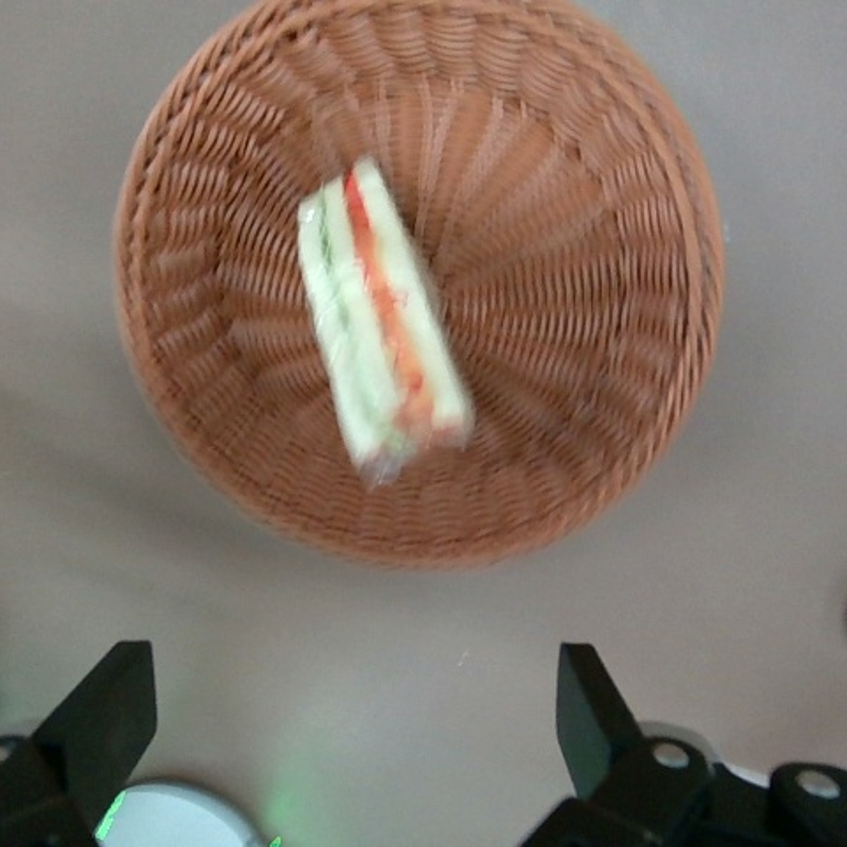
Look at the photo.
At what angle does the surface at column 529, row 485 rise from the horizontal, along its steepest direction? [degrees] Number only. 55
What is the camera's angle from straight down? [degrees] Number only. 26
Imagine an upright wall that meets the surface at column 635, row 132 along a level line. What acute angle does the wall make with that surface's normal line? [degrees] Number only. 59
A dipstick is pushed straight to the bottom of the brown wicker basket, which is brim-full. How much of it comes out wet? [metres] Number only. 0.047
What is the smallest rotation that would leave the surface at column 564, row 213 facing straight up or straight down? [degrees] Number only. 1
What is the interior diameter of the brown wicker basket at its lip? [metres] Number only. 0.276
